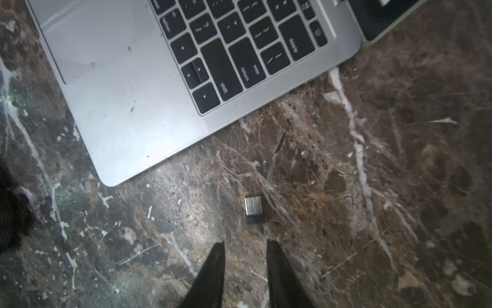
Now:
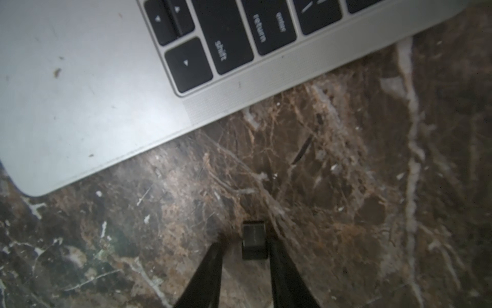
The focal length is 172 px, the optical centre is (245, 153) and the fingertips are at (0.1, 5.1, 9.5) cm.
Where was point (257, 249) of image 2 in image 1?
[257, 216]
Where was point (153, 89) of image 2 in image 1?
[185, 113]
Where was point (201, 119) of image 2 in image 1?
[214, 127]
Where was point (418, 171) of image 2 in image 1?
[362, 150]
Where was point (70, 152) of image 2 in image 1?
[135, 155]
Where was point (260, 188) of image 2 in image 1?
[255, 171]
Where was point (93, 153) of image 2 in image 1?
[149, 155]
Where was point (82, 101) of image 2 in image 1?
[144, 124]
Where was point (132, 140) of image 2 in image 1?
[173, 144]
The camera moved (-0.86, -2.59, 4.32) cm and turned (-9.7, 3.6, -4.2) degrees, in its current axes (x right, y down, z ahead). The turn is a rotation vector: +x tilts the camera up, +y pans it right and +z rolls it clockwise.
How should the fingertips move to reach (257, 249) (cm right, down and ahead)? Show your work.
Same point in image 1: (257, 216)
Lens distortion: small
With the camera's turn undone = (257, 216) rotated by (9.7, -3.6, 4.2) degrees = (242, 185)
Shift in y = 185 - 249 = -64 px
Pixels from centre = 185 - 153 = 32 px
Depth = (focal length * move down - pixels from centre * move ahead) / shift = (172 * (-2.59) - 32 * 4.32) / (-64) = (-445.48 - 138.24) / (-64) = -583.72 / (-64) = 9.1 cm
Right of the camera: about 0.7 cm
Down from the camera: about 4.8 cm
From the fingertips = (right, down, depth) - fingertips = (0.7, 4.8, 9.1) - (0.1, 5.1, 9.5) = (0.6, -0.3, -0.4) cm
Would the fingertips close on that exact spot? yes
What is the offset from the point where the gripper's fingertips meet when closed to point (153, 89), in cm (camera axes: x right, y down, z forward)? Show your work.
Same point in image 1: (185, 113)
Lens distortion: small
With the camera's turn undone = (185, 113) rotated by (9.7, -3.6, 4.2) degrees = (173, 74)
Shift in x = 173 - 153 = 20 px
Pixels from centre = 173 - 245 = -72 px
Depth = (focal length * move right - pixels from centre * move ahead) / shift = (172 * (-0.86) - (-72) * 4.32) / 20 = (-147.92 - (-311.04)) / 20 = 163.12 / 20 = 8.2 cm
Right of the camera: about -4.3 cm
Down from the camera: about -2.8 cm
From the fingertips = (right, down, depth) - fingertips = (-4.3, -2.8, 8.2) - (0.1, 5.1, 9.5) = (-4.4, -7.9, -1.3) cm
Would the fingertips close on that exact spot? no
